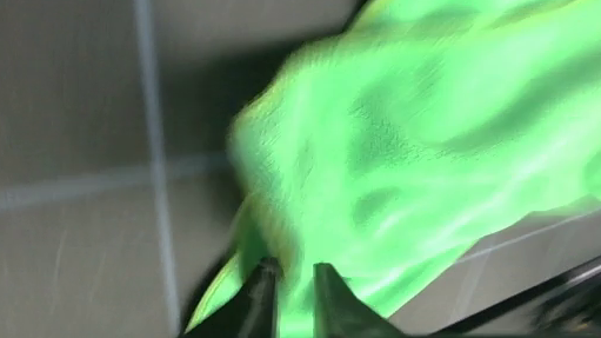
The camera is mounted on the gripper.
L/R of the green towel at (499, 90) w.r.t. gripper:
Right
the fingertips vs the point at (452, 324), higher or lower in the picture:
Higher
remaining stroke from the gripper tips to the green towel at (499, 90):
8.2 cm
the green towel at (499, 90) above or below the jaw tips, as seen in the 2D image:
Above
